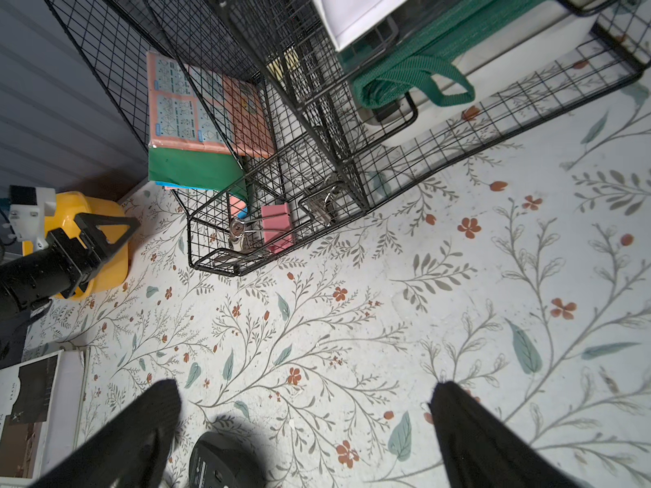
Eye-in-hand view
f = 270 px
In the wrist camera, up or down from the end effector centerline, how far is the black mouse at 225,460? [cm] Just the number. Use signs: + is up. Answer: -20.3
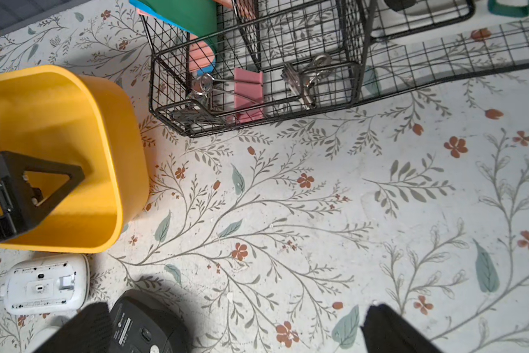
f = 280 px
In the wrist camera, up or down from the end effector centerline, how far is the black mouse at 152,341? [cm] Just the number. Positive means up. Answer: -15.3
